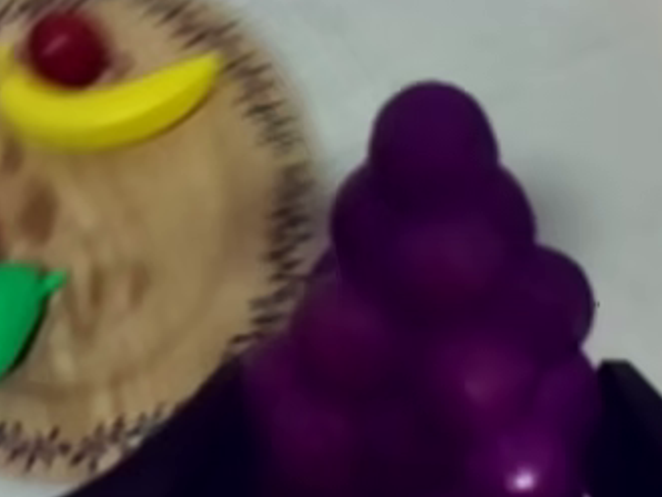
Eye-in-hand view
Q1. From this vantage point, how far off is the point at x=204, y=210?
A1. 43.2 cm

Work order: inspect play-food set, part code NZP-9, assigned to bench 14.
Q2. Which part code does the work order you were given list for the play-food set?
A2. The part code listed is NZP-9.

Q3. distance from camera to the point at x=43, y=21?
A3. 41.0 cm

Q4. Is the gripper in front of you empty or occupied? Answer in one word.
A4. Occupied

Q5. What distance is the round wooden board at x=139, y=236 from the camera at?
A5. 43.2 cm

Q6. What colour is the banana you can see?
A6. Bright yellow

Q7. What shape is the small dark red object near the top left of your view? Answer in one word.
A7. Round

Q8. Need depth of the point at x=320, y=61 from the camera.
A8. 45.0 cm

